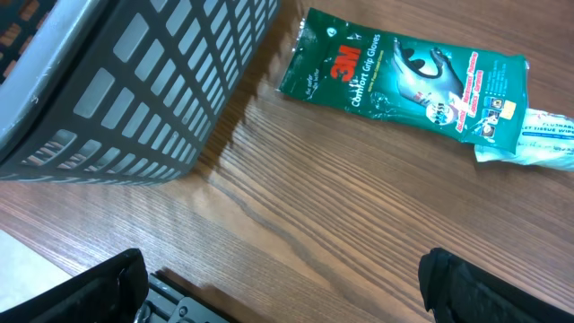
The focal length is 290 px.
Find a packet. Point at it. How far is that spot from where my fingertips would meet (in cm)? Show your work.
Where the fingertips would meet: pixel (284, 265), depth ~ 9.5 cm
Packet: pixel (447, 89), depth ~ 37.0 cm
Ahead = object depth - fingertip depth = 37.0 - 9.5 = 27.5 cm
Right of the fingertips ~ 20.5 cm
Down from the fingertips ~ -12.8 cm
Straight-line distance = sqrt(ahead**2 + right**2 + down**2) = sqrt(27.5**2 + 20.5**2 + (-12.8)**2) = 36.6 cm
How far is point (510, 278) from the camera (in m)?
0.345
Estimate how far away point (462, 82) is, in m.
0.370
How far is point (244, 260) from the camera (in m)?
0.360
